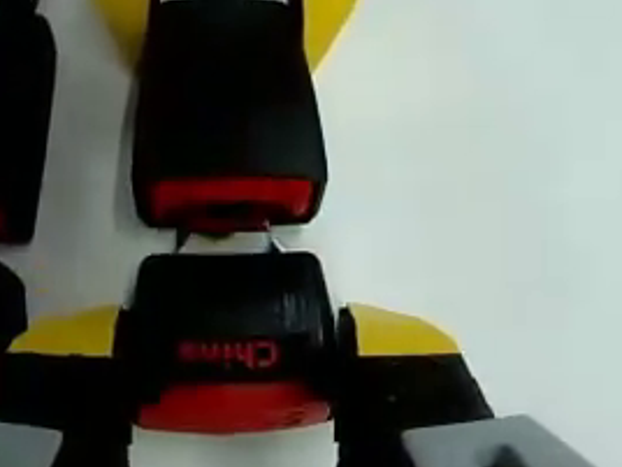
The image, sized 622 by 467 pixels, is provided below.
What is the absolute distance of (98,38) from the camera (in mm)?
154

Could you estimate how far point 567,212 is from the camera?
0.17 m

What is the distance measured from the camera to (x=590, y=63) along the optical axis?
0.20 metres

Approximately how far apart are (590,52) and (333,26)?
0.15 meters

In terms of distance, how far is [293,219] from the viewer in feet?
0.45

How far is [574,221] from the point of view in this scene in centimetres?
17.3

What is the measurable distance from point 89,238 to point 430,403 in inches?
4.09

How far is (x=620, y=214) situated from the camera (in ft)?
0.59

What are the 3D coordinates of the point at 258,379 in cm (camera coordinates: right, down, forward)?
(-1.0, 3.3, 10.7)

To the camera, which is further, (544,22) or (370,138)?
(544,22)

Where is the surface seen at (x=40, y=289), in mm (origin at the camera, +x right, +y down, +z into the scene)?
(-75, 20, 126)

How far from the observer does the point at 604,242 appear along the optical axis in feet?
0.57

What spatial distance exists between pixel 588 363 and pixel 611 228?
2.17 inches

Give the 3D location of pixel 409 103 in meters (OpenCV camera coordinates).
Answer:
(0.037, -0.046, 0.174)

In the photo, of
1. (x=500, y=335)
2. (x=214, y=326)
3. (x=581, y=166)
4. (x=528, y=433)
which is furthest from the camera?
(x=581, y=166)

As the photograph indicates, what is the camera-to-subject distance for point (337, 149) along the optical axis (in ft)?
0.53

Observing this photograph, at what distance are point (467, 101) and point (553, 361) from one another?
0.335 ft

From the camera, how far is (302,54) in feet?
0.45

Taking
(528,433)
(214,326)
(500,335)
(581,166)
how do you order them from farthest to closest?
(581,166), (500,335), (214,326), (528,433)

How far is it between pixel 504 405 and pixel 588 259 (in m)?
0.06

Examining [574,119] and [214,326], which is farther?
[574,119]

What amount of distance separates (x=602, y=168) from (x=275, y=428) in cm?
16.5

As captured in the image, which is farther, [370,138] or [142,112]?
[370,138]
